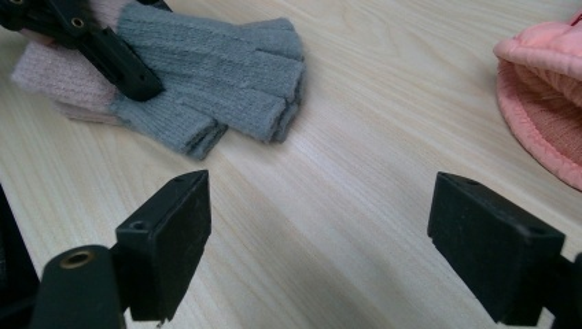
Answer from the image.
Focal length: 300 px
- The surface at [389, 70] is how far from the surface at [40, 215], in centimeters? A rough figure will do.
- Looks like 22 centimeters.
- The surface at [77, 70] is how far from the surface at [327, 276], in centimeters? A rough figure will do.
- Looks like 18 centimeters.
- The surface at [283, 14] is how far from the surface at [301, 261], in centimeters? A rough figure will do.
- Looks like 19 centimeters.
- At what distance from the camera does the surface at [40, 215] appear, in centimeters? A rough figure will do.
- About 16 centimeters from the camera.
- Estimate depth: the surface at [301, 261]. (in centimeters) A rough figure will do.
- That's 13 centimeters.
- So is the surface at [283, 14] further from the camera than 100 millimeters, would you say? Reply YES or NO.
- YES.
